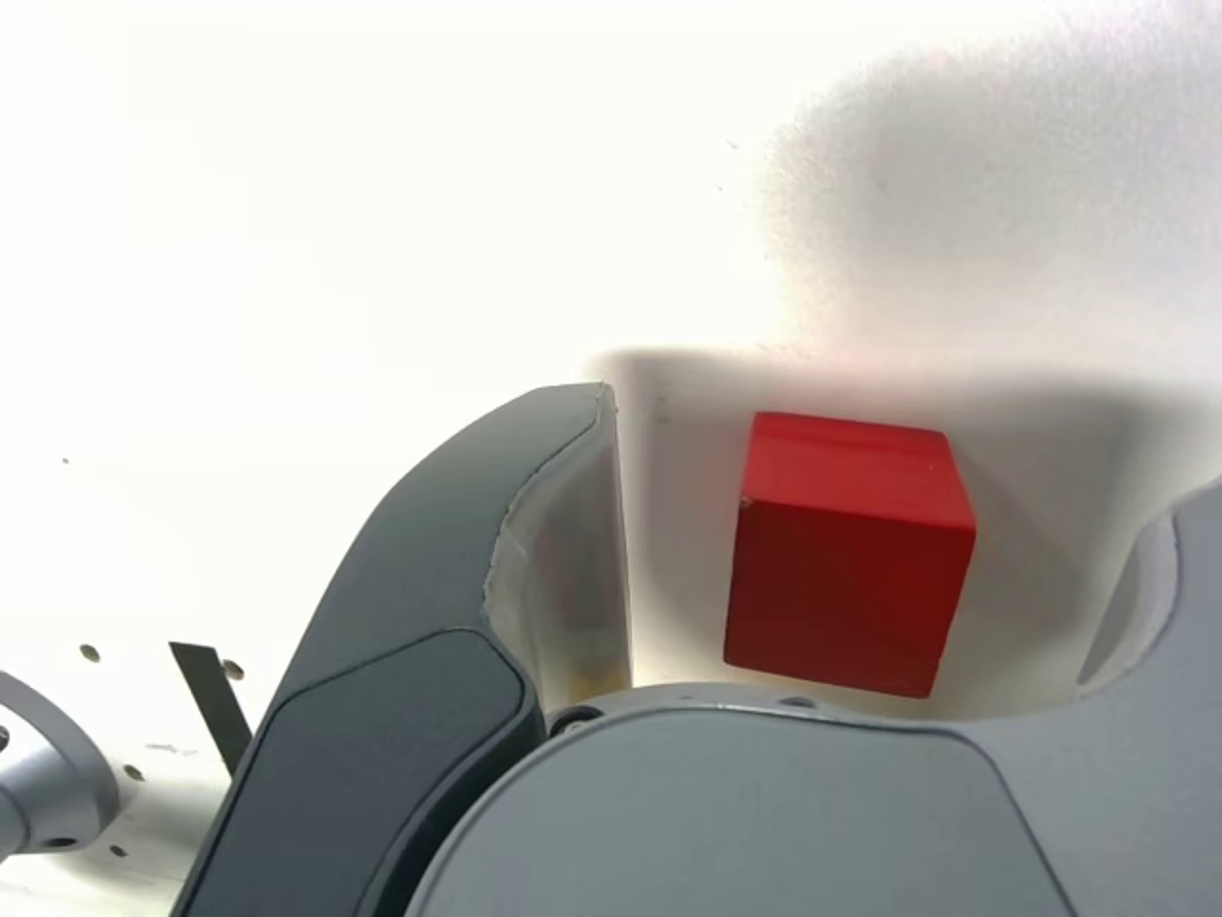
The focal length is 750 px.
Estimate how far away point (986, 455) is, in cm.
15.8
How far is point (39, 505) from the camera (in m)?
0.24
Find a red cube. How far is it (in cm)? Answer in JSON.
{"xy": [854, 539], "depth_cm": 13.1}
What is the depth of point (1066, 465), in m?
0.15
